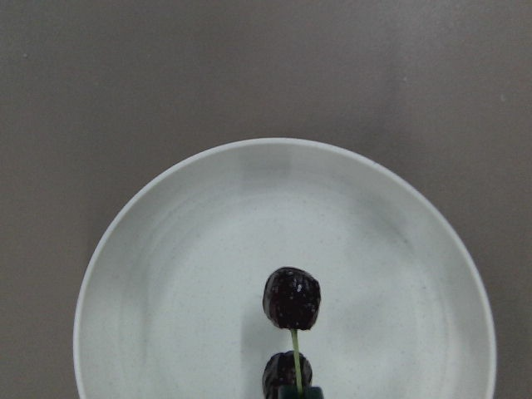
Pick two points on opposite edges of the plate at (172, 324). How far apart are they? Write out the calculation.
Actual size ≈ 18.5 cm
Edge pixels: (88, 268), (475, 268)
Size in pixels = 475 - 88 = 387 px
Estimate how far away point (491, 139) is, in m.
0.209
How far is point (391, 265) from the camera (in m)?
0.204
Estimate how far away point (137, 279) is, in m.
0.206
